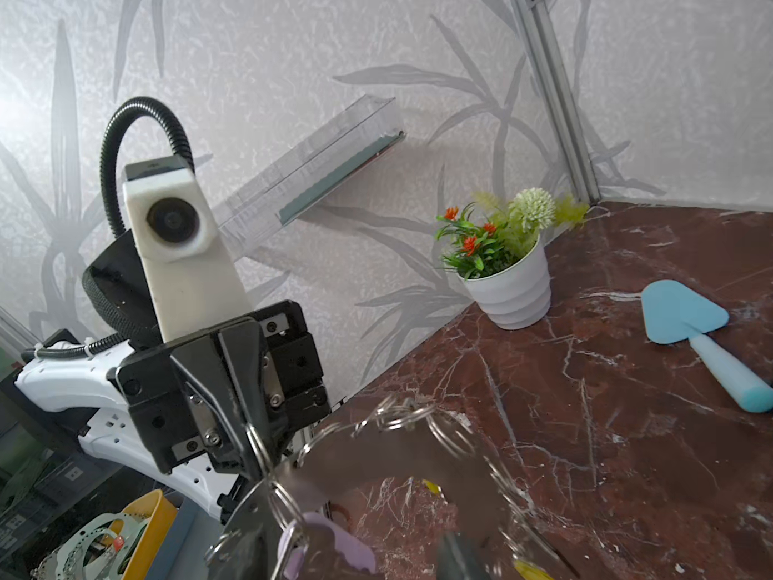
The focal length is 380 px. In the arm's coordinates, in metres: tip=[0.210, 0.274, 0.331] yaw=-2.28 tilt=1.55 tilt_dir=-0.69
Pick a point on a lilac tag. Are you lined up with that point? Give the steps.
Lilac tag: at (351, 551)
Spot straight below the gripper: below the picture
Offset right in the picture ~ -0.018 m
Offset up in the picture ~ 0.024 m
Picture right, in the arm's axes = (cos(yaw), sin(yaw)) = (cos(-2.28), sin(-2.28)) = (-0.651, -0.759)
Picture up, in the arm's axes = (-sin(yaw), cos(yaw)) = (0.759, -0.651)
Move = offset right * picture right + offset up * picture up = -0.018 * (-0.651, -0.759) + 0.024 * (0.759, -0.651) = (0.030, -0.002) m
Target = tip + move = (0.210, 0.274) + (0.030, -0.002) = (0.240, 0.272) m
Distance to move = sqrt(0.030**2 + (-0.002)**2) = 0.030 m
Lined up (within 0.02 m)? 0.030 >= 0.02, so no
